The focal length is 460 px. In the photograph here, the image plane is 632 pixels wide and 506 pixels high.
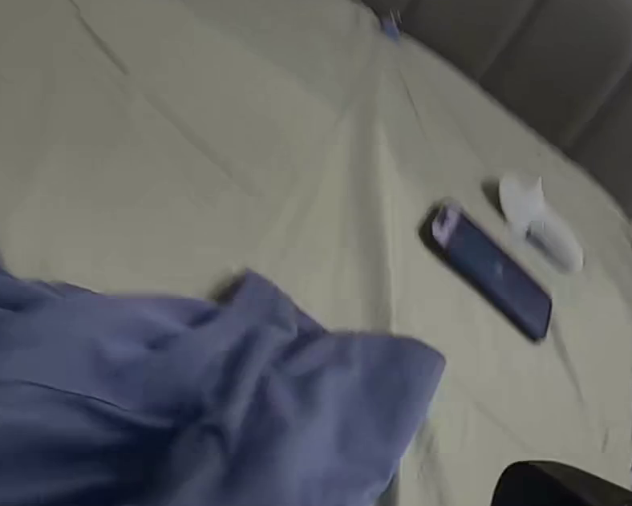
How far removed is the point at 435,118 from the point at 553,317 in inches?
10.49

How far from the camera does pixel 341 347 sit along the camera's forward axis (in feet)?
0.747

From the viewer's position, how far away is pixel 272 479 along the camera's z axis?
159 mm

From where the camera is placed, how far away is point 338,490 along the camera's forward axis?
17.5cm

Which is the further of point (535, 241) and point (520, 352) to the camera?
point (535, 241)

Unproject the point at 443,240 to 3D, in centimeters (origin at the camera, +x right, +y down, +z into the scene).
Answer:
(11.1, -1.0, 38.7)

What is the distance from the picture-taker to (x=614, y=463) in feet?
1.075

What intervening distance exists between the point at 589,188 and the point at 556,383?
402 mm

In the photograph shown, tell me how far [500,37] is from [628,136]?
0.246 metres

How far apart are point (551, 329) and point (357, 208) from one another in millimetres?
225

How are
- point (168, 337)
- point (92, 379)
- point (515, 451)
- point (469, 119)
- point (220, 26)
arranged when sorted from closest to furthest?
point (92, 379) < point (168, 337) < point (515, 451) < point (220, 26) < point (469, 119)

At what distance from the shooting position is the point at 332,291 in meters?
0.289

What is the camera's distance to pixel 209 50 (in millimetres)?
411

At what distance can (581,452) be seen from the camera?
0.314 metres

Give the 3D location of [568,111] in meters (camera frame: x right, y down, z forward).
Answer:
(0.391, -0.210, 0.614)

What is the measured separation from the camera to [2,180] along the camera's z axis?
0.219 m

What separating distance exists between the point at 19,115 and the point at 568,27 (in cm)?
69.3

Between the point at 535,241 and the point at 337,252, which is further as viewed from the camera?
the point at 535,241

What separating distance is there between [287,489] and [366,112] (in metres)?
0.384

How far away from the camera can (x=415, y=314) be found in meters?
0.316

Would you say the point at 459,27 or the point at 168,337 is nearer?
the point at 168,337

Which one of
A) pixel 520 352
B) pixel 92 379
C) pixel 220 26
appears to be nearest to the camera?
pixel 92 379

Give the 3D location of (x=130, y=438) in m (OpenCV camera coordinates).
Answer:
(-0.071, 0.074, 0.159)
